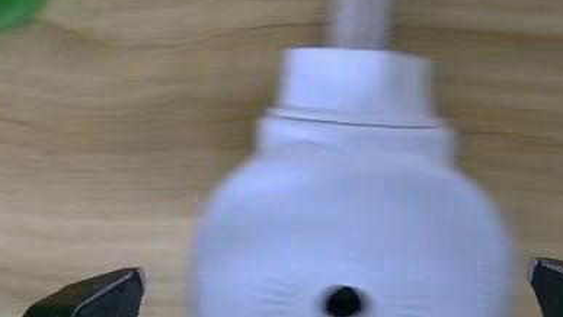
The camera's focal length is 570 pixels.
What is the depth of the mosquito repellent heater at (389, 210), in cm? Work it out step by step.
Physical size ≈ 5.1 cm
Edges: (210, 197), (499, 219)
Apparent size = √((499 - 210)² + (219 - 197)²) = 290 px
Distance from the camera = focal length · physical size / apparent size = 570 · 5.1 / 290 = 10.0 cm
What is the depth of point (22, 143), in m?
0.146
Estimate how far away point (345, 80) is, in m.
0.110
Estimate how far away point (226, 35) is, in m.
0.132
